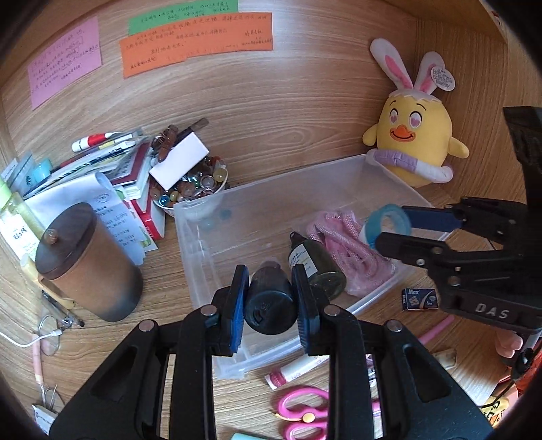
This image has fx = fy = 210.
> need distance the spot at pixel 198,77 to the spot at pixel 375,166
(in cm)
27.0 cm
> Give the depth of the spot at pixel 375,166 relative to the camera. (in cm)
25.3 cm
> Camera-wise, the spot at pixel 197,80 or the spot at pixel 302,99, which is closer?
the spot at pixel 197,80
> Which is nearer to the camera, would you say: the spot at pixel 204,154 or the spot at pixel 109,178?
the spot at pixel 109,178
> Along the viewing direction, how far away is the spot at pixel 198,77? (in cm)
22.1 cm
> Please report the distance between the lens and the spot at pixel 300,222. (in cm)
27.5 cm
